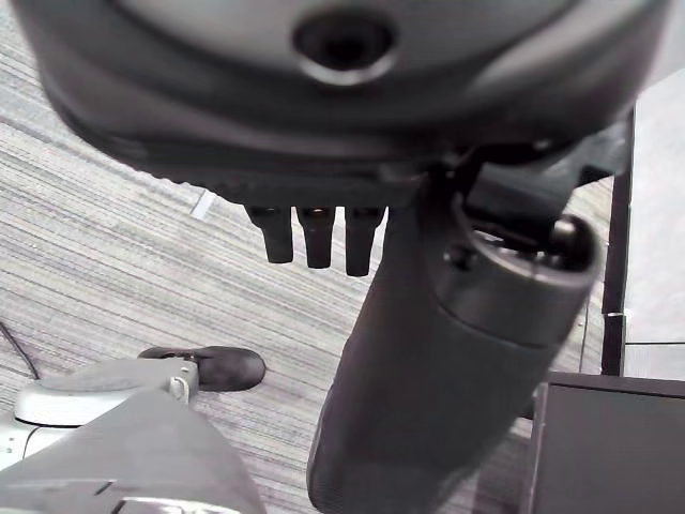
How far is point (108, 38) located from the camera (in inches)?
1.62

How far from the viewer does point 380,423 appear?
0.075 meters

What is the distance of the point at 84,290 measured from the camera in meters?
0.466

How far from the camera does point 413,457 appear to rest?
76 millimetres

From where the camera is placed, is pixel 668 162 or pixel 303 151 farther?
pixel 668 162

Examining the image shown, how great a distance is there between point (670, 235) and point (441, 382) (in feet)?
3.627

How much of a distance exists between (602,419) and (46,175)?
2.620ft

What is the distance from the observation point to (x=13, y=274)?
1.448 ft

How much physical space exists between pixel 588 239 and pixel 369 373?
0.050 m

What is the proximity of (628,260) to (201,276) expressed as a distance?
1.072 m

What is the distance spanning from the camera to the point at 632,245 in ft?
2.914

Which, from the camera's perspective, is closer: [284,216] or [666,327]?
[284,216]

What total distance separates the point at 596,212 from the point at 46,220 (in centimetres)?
123.0

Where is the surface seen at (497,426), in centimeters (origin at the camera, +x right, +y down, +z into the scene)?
(3.1, 3.2, 6.5)

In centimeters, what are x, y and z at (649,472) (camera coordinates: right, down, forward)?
(29.4, 19.6, 30.3)

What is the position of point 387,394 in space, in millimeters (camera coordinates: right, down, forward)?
(10, 28, 71)

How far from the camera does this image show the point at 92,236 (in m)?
0.479

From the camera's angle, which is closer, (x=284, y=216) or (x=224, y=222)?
(x=284, y=216)

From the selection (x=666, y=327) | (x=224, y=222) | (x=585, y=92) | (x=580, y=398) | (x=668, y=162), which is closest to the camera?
(x=585, y=92)

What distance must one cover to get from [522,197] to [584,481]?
1.472ft

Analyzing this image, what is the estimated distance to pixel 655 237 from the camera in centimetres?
84.0

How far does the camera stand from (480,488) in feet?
2.025

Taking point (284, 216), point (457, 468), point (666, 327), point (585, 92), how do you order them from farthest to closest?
1. point (666, 327)
2. point (284, 216)
3. point (457, 468)
4. point (585, 92)
